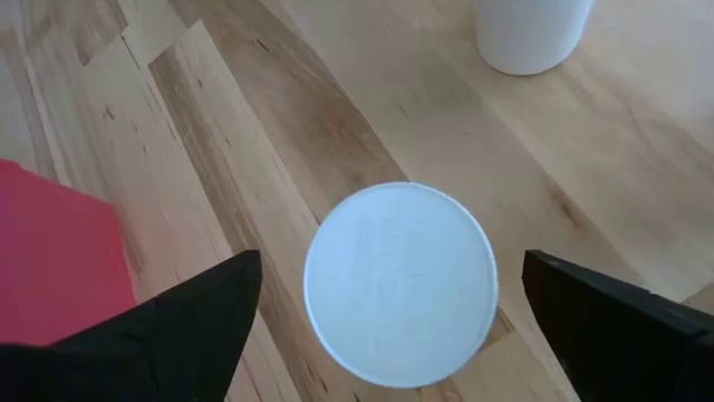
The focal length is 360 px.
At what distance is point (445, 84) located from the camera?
0.16 m

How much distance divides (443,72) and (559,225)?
8.0cm

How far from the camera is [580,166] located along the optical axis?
134mm

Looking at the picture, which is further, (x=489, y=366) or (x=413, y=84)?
(x=413, y=84)

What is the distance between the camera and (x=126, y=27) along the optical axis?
0.778 feet

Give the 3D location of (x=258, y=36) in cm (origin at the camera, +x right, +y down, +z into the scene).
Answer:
(-5.8, -9.1, 19.8)

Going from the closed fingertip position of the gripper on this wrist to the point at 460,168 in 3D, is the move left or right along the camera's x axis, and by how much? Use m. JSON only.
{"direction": "right", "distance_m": 0.029}

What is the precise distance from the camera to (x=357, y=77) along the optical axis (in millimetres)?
172

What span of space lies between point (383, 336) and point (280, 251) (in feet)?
0.32

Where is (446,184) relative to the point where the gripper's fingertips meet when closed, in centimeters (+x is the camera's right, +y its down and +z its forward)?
(2.4, -2.5, 3.9)

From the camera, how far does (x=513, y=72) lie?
14.7 centimetres

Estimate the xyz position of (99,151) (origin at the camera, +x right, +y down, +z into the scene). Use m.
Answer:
(-0.161, -0.031, 0.220)

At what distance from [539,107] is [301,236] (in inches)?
4.44

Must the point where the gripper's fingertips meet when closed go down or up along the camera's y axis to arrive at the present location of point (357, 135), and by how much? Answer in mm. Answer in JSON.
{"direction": "up", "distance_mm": 49}

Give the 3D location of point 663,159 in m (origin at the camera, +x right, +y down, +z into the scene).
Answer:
(0.105, -0.015, 0.126)

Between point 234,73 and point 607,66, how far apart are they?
176 mm

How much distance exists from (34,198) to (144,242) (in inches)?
1.97

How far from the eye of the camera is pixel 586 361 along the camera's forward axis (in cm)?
8.2

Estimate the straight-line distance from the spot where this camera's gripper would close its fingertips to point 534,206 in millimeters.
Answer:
62

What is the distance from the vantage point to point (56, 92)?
0.25m

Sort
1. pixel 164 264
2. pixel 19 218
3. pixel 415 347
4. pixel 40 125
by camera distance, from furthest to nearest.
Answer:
pixel 40 125 > pixel 164 264 > pixel 19 218 > pixel 415 347

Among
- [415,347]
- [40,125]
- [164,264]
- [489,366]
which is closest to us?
[415,347]

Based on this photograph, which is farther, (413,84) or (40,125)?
(40,125)

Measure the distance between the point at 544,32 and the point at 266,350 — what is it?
16.4cm

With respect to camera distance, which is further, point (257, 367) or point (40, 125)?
point (40, 125)

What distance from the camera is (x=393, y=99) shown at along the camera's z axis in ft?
0.54

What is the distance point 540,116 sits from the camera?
5.58 inches
